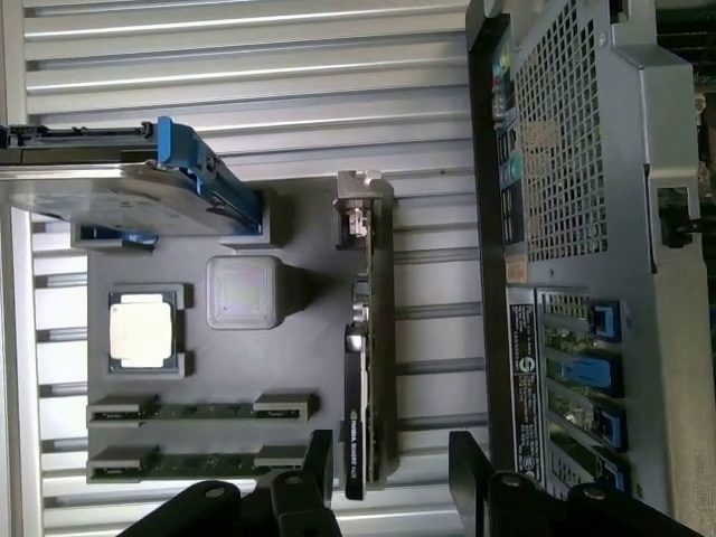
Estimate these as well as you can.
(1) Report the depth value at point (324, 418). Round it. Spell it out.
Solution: thirty centimetres
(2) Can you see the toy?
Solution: no
